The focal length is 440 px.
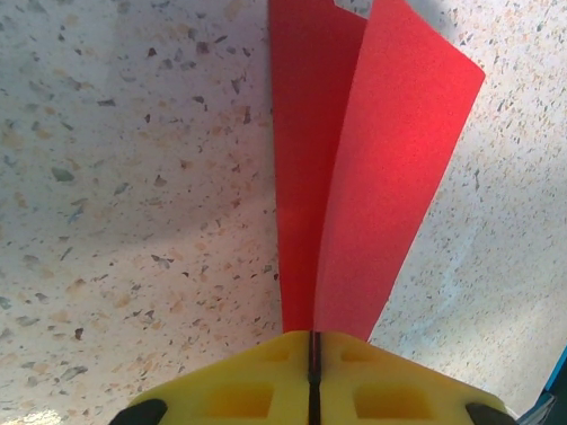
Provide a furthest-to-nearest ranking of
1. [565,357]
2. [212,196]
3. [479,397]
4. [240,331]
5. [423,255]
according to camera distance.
[565,357]
[423,255]
[240,331]
[212,196]
[479,397]

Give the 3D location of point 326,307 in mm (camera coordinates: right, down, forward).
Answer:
(16, 34, 161)

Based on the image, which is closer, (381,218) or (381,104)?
(381,104)

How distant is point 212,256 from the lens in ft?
0.418

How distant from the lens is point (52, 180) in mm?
93

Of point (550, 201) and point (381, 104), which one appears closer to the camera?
point (381, 104)

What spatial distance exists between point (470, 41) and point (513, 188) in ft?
0.354

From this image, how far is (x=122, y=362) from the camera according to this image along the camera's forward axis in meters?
0.124

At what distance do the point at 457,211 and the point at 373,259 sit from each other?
0.062 metres

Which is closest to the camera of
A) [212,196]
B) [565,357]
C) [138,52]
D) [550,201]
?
[138,52]

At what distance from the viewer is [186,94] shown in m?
0.101

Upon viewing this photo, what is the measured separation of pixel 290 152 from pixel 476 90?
0.094m

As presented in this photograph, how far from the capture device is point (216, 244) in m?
0.126

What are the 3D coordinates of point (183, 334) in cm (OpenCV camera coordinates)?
(-3.0, 3.6, 13.4)

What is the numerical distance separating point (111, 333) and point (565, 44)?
0.229 m

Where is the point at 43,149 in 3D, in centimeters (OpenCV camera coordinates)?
(-4.8, -1.3, 8.9)

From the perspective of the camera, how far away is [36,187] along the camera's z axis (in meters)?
0.092

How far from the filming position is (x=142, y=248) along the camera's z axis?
0.113 m

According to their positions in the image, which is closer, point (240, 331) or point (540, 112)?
point (240, 331)

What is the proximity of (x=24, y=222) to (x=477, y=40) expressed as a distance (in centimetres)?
15.7

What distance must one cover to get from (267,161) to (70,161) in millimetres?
51

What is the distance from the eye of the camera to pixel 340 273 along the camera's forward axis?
0.158 m

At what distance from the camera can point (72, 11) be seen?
3.21 inches
